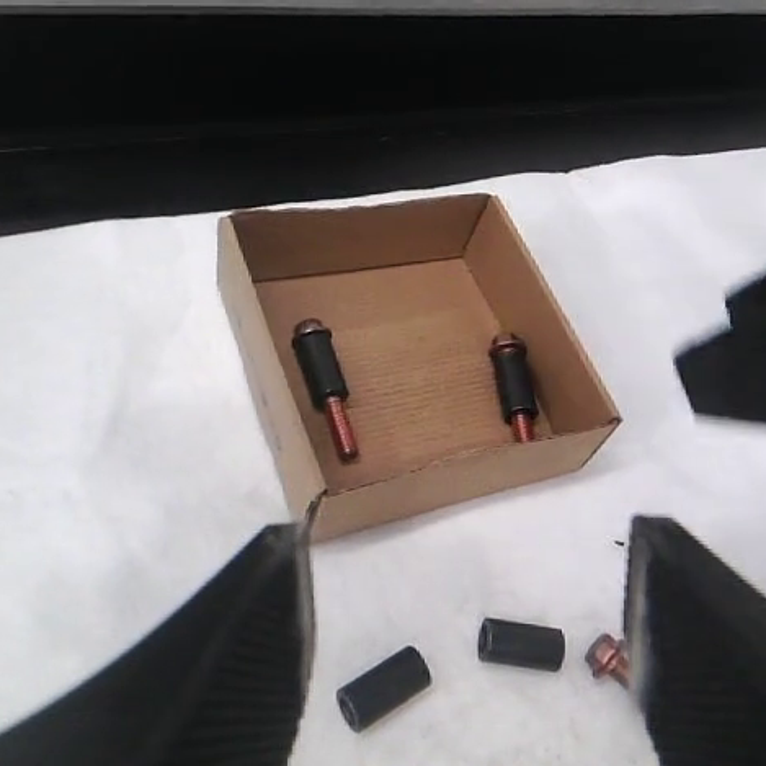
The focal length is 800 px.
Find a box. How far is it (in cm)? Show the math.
Location: (461, 484)
Edges: (250, 386), (555, 300)
Apparent size = sqrt((555 - 250)**2 + (386 - 300)**2) = 317 px
Real size ~ 15.8 cm
Depth = focal length * real size / apparent size = 800 * 15.8 / 317 = 39.9 cm
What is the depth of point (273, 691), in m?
0.097
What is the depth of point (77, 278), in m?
0.402
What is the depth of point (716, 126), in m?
0.666
